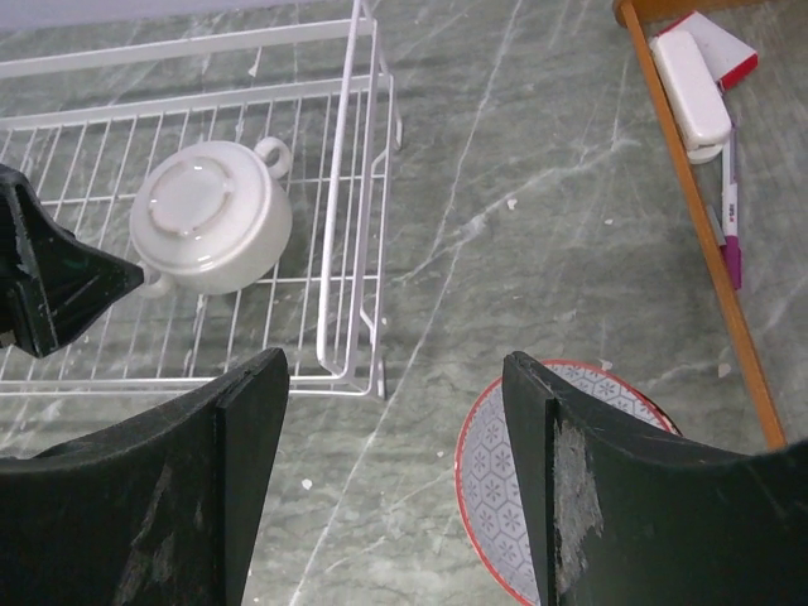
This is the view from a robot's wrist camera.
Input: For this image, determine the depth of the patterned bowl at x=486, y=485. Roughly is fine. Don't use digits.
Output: Twenty-three centimetres
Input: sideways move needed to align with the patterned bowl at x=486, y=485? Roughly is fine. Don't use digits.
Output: Right: four centimetres
